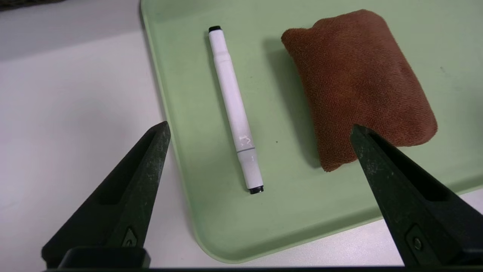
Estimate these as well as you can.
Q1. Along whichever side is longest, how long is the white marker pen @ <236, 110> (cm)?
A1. 15.0 centimetres

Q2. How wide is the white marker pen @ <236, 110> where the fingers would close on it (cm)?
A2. 1.6 centimetres

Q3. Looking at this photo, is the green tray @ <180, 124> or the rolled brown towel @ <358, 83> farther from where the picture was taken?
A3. The green tray

